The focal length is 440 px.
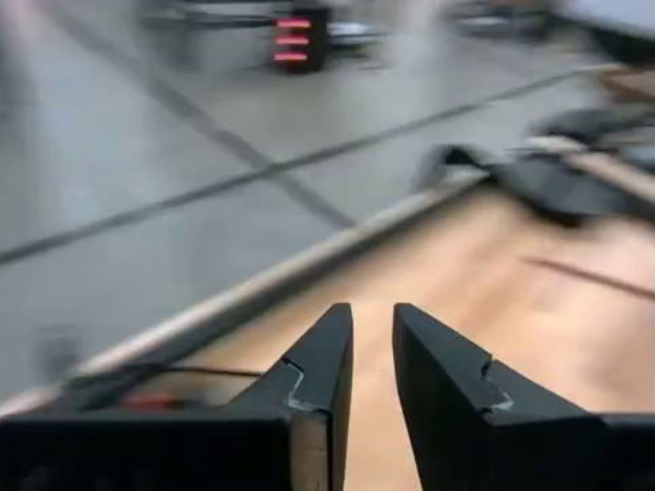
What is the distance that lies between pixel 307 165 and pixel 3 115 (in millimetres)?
1690

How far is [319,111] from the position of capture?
311.4 centimetres

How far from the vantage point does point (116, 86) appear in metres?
2.944

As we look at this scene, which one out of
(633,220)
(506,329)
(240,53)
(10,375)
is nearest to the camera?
(506,329)

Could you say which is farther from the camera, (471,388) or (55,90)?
(55,90)

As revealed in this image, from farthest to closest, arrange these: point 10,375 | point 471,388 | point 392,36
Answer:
1. point 392,36
2. point 10,375
3. point 471,388

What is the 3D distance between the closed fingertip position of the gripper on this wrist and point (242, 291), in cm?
33.5

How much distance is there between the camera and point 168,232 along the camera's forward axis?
1883 mm

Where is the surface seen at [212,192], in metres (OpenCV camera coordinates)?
(-0.556, -0.254, 2.156)

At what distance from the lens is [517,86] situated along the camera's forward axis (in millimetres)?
4204

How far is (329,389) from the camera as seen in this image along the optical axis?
64mm

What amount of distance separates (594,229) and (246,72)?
3314mm

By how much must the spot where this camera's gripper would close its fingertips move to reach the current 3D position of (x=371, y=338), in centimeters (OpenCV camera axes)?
(2.9, 6.8, 30.7)

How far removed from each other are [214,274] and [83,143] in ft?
4.046

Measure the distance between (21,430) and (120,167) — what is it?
2.445m

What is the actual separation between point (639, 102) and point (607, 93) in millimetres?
119

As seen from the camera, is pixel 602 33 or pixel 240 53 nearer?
pixel 602 33

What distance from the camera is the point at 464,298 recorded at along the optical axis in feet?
1.568

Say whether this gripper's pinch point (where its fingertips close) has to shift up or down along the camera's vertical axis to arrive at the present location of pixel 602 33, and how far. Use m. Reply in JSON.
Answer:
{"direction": "up", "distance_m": 0.268}

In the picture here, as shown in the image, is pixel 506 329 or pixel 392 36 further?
pixel 392 36

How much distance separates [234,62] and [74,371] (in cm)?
369.2

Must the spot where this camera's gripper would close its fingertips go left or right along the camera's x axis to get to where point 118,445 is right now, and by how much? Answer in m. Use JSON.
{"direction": "left", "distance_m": 0.030}

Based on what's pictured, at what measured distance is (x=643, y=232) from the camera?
2.091 feet

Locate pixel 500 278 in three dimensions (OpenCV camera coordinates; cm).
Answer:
(20.2, 3.9, 51.2)

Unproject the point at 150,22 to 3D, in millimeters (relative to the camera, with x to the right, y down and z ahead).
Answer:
(-1516, -1915, 3823)

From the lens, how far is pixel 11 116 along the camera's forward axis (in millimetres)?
2455

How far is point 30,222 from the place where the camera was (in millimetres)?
1815
